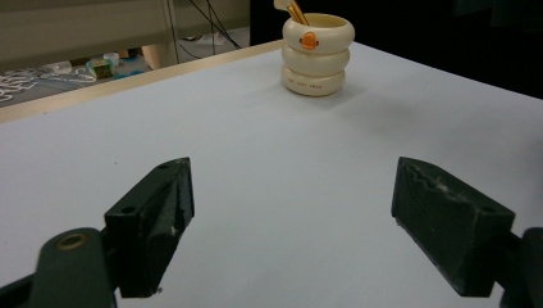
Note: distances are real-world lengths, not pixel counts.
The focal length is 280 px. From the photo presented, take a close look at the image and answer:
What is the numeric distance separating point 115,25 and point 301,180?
5.398ft

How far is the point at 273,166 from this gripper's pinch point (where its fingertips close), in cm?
19.1

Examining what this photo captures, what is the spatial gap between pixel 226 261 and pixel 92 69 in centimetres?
230.0

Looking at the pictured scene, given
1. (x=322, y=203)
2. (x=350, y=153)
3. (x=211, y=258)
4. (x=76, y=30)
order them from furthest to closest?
(x=76, y=30), (x=350, y=153), (x=322, y=203), (x=211, y=258)

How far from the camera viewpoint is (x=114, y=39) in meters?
1.52

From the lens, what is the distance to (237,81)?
1.523 feet

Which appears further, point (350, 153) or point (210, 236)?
point (350, 153)

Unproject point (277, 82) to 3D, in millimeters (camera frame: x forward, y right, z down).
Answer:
(465, 9, -119)

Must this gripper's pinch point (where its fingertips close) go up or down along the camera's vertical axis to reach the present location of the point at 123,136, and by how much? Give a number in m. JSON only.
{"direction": "up", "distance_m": 0.029}

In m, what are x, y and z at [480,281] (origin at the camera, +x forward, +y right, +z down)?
(0.070, 0.053, 0.032)

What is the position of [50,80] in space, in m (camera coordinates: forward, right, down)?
(1.957, -1.570, -0.525)

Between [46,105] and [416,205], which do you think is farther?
[46,105]

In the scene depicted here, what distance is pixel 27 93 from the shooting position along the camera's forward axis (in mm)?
1810

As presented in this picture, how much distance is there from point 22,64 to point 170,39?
73.7cm

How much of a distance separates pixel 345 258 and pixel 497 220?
172 mm

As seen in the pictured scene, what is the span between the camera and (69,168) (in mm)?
289

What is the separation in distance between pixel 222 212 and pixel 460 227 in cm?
20.9

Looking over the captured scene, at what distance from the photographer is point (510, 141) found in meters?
0.35

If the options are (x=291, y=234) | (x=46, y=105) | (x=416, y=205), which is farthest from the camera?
(x=46, y=105)

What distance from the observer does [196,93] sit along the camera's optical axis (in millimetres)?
429

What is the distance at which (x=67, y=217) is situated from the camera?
0.792ft

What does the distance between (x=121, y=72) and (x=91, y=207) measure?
220.3 cm

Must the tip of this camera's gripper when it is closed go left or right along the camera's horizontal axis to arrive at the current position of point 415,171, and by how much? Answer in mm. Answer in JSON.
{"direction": "right", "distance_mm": 36}

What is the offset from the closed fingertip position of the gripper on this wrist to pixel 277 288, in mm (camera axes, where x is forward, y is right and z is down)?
(89, -5, 90)

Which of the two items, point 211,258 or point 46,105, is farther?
point 46,105

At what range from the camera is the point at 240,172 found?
0.970 feet

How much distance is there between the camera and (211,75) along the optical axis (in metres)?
0.48
